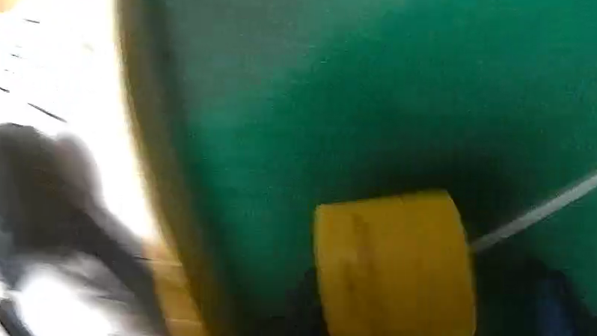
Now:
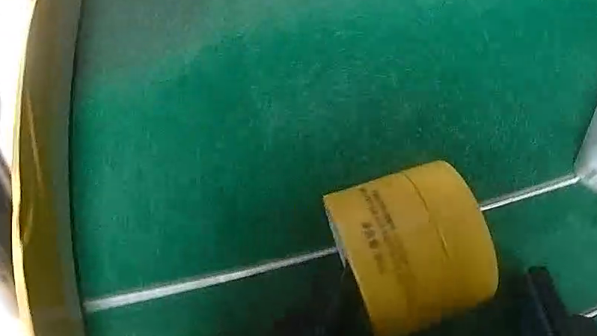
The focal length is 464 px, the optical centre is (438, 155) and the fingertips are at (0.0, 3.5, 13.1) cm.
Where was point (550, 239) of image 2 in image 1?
out of view
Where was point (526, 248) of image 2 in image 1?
out of view
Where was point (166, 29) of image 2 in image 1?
[264, 44]
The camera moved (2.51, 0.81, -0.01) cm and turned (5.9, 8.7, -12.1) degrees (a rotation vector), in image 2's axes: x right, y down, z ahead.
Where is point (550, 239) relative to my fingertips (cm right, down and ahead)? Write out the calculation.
In image 1: out of view, so can't triangulate
Estimated depth ≈ 14.0 cm
Right of the camera = (x - centre x) * depth / focal length = (550 - 438) * 14.0 / 464 = 3.4 cm
Down from the camera = (y - centre y) * depth / focal length = (239 - 155) * 14.0 / 464 = 2.5 cm
From the fingertips = (right, down, depth) - fingertips = (3.4, 2.5, 14.0) - (0.0, 3.5, 13.1) = (3.4, -1.0, 0.9) cm
Between the fingers? maybe
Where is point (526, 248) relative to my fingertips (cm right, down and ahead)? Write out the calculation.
In image 1: out of view, so can't triangulate
Estimated depth ≈ 13.8 cm
Right of the camera ≈ 2.7 cm
Down from the camera ≈ 2.9 cm
From the fingertips = (right, down, depth) - fingertips = (2.7, 2.9, 13.8) - (0.0, 3.5, 13.1) = (2.7, -0.6, 0.7) cm
Between the fingers? maybe
